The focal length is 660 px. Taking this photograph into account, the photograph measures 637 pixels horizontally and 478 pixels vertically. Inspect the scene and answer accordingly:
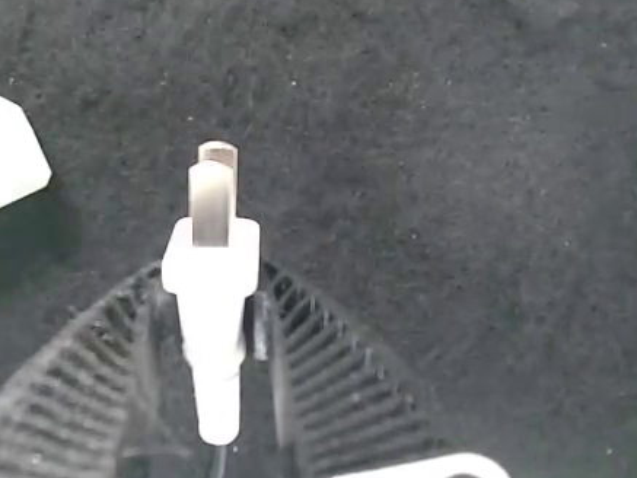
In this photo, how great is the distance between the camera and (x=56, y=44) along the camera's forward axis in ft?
0.477

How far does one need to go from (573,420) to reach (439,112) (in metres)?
0.080

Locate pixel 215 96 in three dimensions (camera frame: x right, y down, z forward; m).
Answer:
(-0.024, -0.033, 0.151)

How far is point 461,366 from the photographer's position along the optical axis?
16.4 cm

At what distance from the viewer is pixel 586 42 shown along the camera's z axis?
0.160m

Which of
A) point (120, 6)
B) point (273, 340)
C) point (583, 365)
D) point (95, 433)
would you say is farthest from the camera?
point (583, 365)

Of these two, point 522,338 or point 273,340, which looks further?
point 522,338

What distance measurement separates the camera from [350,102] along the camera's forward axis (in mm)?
155

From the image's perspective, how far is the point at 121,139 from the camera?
15.0 cm

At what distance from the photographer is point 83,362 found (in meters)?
0.096

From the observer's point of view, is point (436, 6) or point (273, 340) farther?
point (436, 6)

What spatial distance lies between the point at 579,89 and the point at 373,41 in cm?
5.0

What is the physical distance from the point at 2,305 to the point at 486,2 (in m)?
0.133

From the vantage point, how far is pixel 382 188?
158mm

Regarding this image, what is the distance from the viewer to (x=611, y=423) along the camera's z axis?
0.555ft

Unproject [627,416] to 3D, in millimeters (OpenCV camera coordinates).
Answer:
(73, 42, 170)

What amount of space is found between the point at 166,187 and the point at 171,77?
0.026 metres
